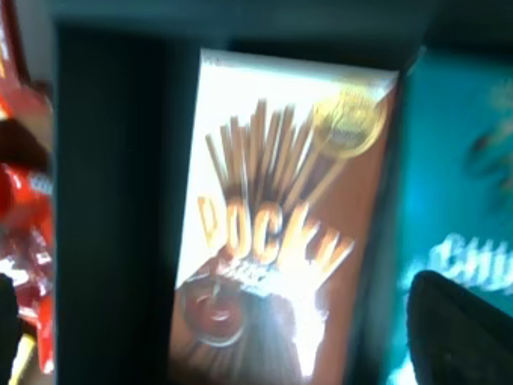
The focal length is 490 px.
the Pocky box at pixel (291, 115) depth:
185 mm
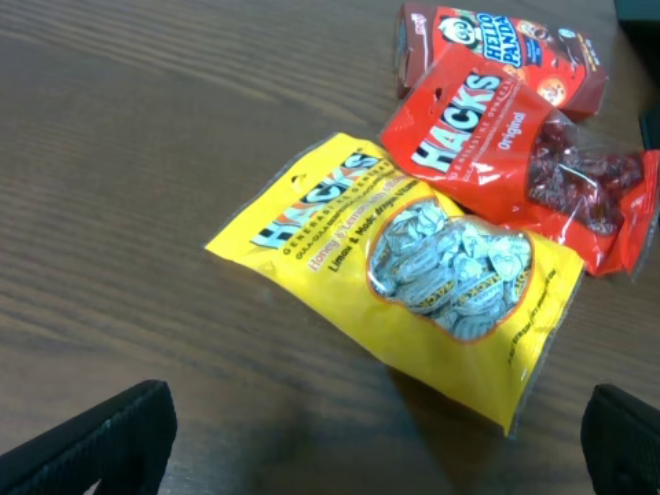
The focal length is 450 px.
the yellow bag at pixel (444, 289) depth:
189 mm
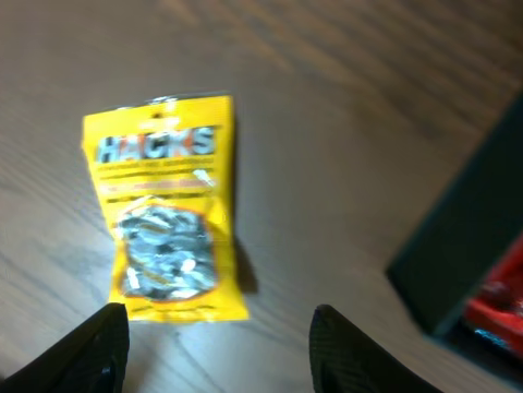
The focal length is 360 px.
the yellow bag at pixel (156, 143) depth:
251 mm
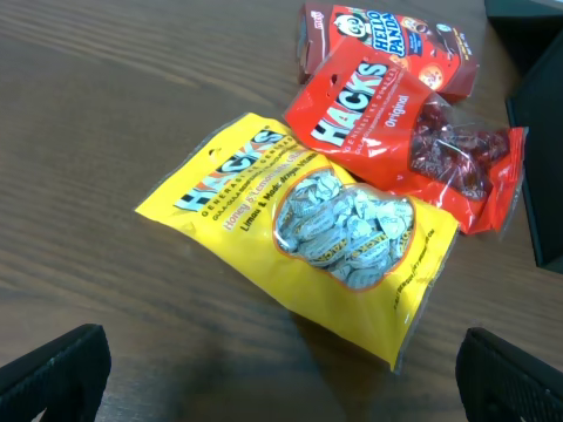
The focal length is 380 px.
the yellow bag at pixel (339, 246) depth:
188 mm
